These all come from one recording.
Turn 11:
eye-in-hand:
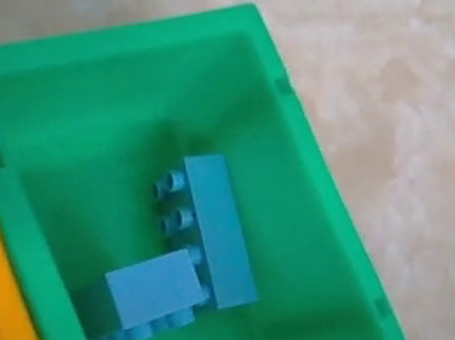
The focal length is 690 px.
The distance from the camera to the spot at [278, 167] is 266 mm.
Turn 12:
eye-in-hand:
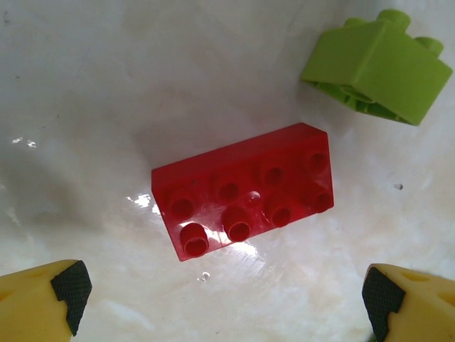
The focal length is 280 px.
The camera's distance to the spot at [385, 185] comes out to 137 mm.
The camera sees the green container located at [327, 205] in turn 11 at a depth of 252 mm.
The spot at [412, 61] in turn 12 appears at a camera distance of 81 mm.
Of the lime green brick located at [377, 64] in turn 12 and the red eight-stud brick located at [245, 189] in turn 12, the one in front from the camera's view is the lime green brick.
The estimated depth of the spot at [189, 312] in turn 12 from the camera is 137 mm.
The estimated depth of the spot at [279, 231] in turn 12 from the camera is 132 mm.
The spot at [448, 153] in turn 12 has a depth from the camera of 139 mm.
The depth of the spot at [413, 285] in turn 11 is 361 mm.
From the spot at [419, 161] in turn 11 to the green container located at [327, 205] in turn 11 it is 156 mm.
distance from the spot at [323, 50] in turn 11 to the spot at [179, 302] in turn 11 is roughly 202 mm
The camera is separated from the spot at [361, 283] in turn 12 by 159 mm.
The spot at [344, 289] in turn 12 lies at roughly 158 mm from the camera.
